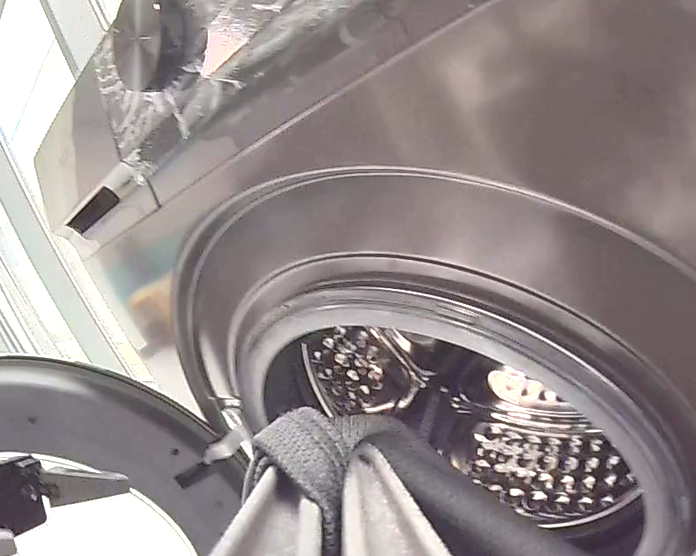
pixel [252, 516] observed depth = 2.8 inches
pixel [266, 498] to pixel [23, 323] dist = 158.6 inches
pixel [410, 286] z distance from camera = 9.1 inches
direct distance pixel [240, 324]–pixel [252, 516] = 10.5 inches
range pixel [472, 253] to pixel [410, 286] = 1.6 inches
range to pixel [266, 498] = 3.0 inches
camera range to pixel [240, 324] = 13.0 inches
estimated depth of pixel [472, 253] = 7.9 inches
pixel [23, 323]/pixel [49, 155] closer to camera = pixel [49, 155]
